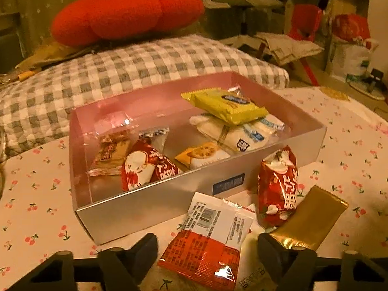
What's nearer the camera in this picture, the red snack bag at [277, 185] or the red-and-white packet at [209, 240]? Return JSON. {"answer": "red-and-white packet"}
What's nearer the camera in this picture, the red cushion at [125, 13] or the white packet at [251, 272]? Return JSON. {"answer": "white packet"}
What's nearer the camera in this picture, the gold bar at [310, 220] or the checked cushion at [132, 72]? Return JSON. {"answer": "gold bar"}
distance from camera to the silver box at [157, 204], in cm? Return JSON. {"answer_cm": 18.8}
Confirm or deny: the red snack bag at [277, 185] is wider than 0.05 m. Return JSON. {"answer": false}
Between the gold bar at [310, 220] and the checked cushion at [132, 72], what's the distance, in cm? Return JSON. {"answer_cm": 32.3}
